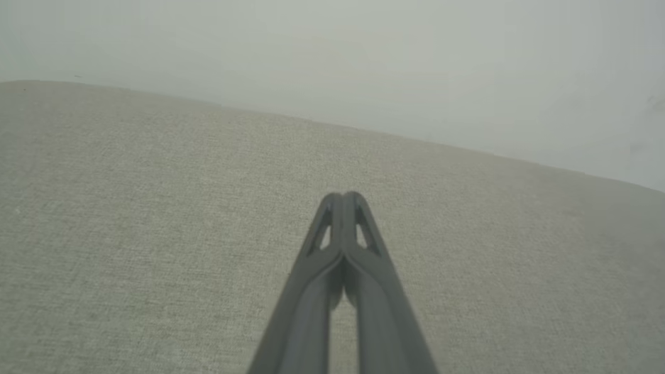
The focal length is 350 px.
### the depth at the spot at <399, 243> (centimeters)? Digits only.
28.1

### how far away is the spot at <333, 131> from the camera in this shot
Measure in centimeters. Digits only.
44.6

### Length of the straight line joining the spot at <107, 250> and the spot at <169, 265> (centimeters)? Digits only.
4.0

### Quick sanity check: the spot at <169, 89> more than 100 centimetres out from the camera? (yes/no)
no

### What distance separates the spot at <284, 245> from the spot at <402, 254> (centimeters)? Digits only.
9.2

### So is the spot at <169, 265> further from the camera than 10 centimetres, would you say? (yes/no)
yes

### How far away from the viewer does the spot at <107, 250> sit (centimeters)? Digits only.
22.8

